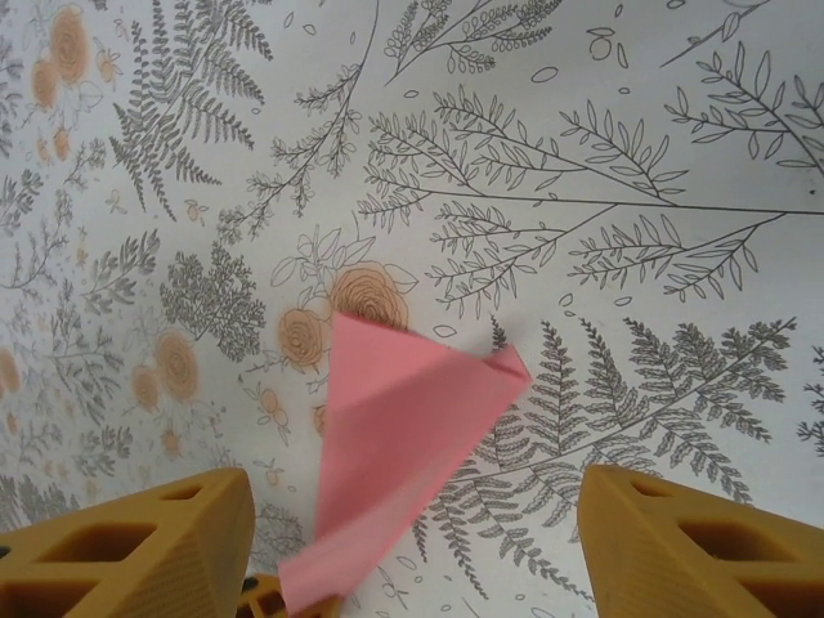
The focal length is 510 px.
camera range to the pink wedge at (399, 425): 7.9 in
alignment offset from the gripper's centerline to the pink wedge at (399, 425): 0.2 in left; 2.3 in down
